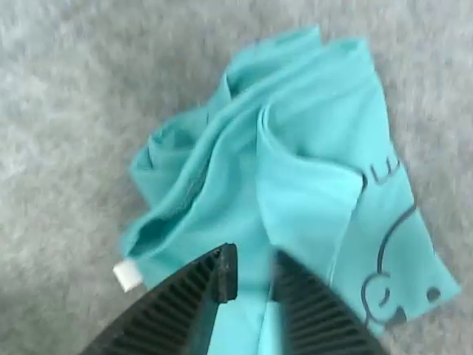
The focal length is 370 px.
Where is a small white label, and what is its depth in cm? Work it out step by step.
Position in the image: (126, 274)
Endpoints: (120, 261), (134, 287)
Size in pixels = sqrt((134 - 120)^2 + (287 - 261)^2) = 30 px
True size ≈ 1.8 cm
Distance from the camera = focal length * true size / size in pixels = 370 * 1.8 / 30 = 22.2 cm
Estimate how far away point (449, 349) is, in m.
0.244
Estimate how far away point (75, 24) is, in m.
0.201
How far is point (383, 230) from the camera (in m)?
0.212
